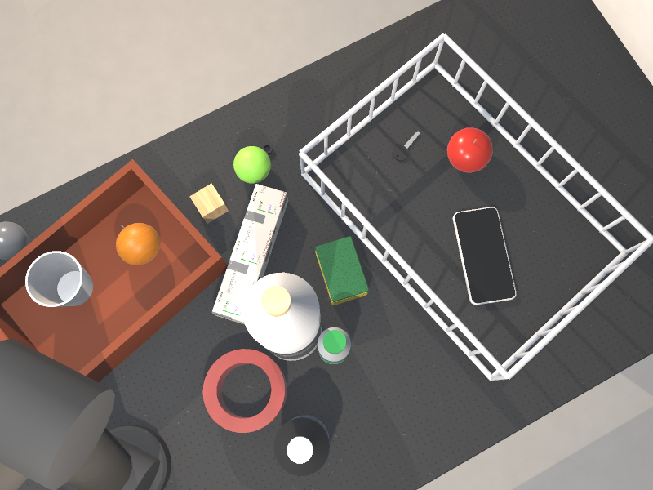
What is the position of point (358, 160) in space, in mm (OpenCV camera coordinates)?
(51, -134, 1026)

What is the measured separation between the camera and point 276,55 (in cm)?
208.9

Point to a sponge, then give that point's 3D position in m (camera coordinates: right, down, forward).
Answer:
(341, 270), at (0.022, 0.037, 0.944)

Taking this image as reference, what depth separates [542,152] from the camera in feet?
3.376

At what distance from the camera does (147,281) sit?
97.9cm

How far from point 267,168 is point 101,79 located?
1.323m

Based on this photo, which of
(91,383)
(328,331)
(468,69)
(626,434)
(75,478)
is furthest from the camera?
(626,434)

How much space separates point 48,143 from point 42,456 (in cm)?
174.4

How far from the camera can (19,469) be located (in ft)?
1.606

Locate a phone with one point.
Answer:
(484, 256)

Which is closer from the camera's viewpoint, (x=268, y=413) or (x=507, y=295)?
(x=268, y=413)

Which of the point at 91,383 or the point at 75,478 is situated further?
the point at 75,478

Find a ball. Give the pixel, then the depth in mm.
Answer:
[252,164], 967 mm

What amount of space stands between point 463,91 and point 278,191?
0.343 metres

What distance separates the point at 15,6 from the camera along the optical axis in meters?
2.132

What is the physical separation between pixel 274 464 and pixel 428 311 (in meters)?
0.313

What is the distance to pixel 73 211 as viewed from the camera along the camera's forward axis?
0.930 m

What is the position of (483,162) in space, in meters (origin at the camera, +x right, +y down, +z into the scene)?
(0.236, -0.125, 0.975)

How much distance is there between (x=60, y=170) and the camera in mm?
2001

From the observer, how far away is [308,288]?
0.734 metres
